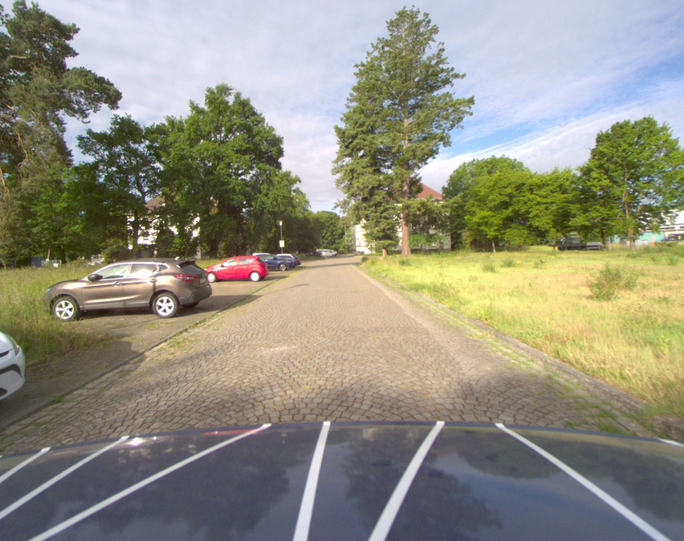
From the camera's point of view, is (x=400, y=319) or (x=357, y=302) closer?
(x=400, y=319)

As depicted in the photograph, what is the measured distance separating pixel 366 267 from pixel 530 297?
64.6 ft

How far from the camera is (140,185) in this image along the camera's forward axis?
36963 mm

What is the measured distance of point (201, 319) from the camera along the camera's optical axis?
9171 mm

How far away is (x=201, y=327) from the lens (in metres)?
8.27

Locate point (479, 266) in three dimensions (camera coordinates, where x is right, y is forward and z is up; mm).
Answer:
(8720, 22004, 305)

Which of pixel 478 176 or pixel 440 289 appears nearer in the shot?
pixel 440 289

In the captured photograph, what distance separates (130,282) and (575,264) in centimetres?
2262

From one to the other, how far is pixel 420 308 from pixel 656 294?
248 inches

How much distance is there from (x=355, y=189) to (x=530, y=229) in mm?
22935

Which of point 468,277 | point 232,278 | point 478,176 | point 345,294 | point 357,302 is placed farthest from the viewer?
point 478,176

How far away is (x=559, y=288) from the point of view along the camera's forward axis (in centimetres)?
1134

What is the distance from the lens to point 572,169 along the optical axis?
39151mm

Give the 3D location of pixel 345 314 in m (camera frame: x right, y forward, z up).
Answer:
(0.04, 8.56, -1.09)

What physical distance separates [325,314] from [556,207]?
129 feet

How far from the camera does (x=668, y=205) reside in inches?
1042

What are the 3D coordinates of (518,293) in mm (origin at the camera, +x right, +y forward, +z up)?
(5244, 10388, -682)

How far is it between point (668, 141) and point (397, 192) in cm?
2483

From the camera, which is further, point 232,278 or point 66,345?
point 232,278

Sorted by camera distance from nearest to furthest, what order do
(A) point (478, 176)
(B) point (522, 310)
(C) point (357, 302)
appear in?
(B) point (522, 310)
(C) point (357, 302)
(A) point (478, 176)

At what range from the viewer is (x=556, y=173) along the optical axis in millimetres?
39952

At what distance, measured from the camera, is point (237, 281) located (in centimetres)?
1998

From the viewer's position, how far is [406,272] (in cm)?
1962
